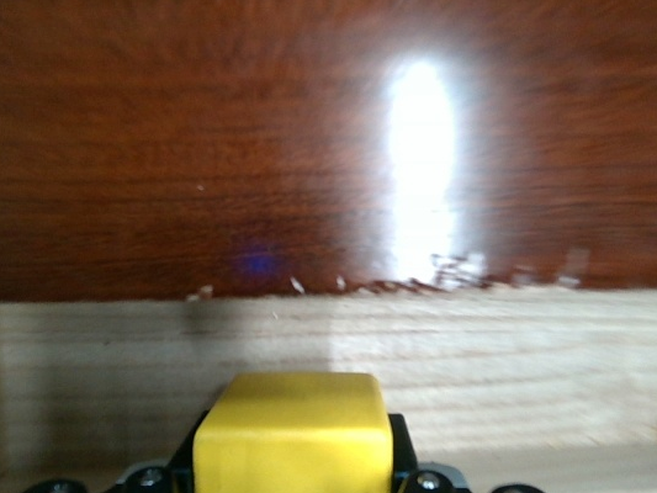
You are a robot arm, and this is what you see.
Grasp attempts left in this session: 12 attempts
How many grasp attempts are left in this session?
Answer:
12 attempts
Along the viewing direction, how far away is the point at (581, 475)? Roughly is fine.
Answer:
189 mm
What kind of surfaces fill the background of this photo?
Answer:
The background is wood, with a glossy reddish-brown surface above a paler strip that has a rough, chipped edge.
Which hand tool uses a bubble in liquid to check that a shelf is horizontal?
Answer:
A spirit level
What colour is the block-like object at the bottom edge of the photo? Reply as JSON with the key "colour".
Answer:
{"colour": "yellow"}
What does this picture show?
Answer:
A close-up of a yellow block-like object at the bottom edge, between black gripper parts, in front of a strip of pale wood and a glossy dark brown wooden surface with a bright reflection.
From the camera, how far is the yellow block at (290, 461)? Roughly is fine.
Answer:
116 mm
